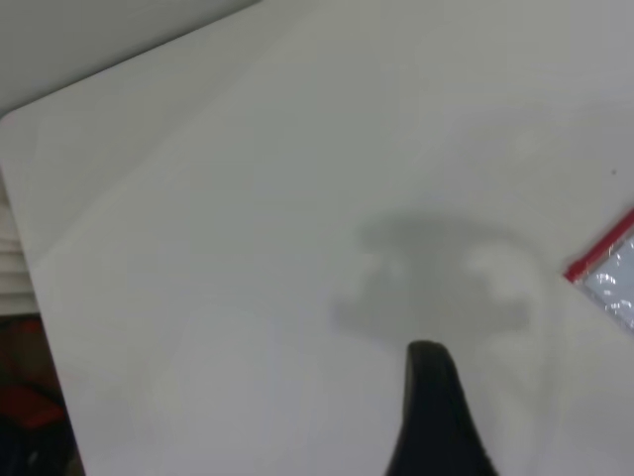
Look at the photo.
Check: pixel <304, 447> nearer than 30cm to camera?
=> nope
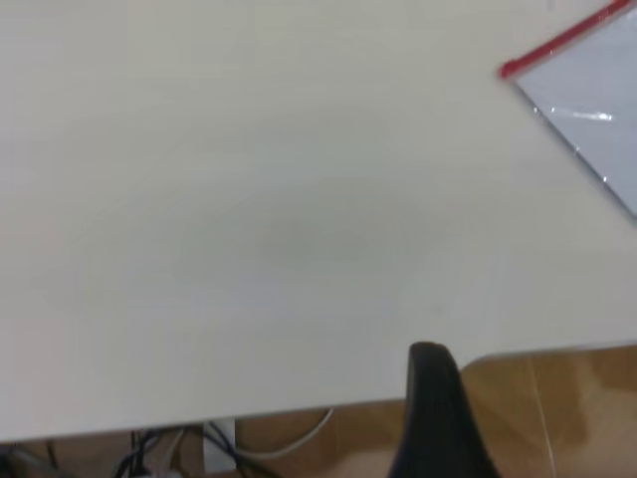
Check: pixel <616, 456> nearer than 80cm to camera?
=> nope
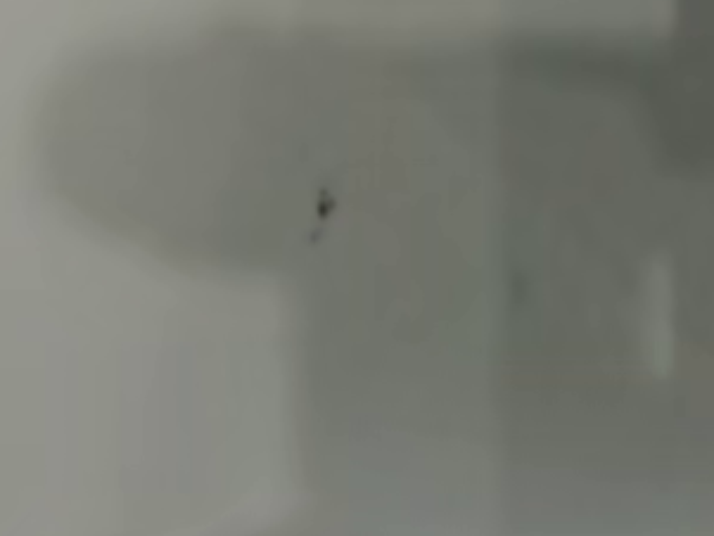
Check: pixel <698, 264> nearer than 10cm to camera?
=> nope
